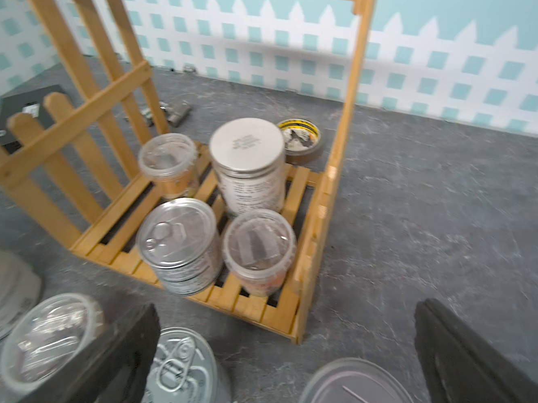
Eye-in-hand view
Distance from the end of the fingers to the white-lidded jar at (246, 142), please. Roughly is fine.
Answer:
Looks like 23 centimeters.
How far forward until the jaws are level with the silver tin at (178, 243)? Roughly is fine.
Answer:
Estimated 15 centimeters.
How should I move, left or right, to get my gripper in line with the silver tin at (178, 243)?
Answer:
Left, as far as I can tell.
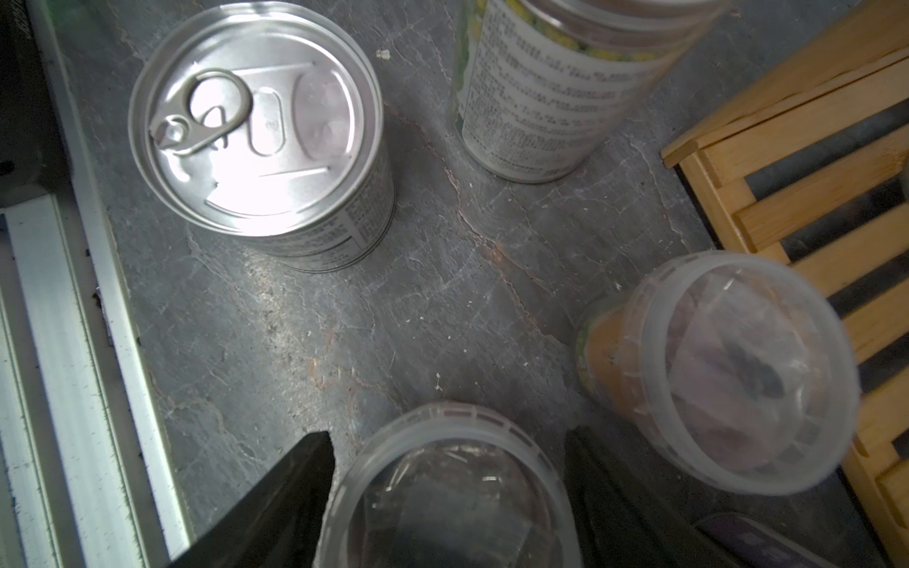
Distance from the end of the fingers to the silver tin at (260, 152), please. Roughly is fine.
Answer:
Looks like 11 centimeters.
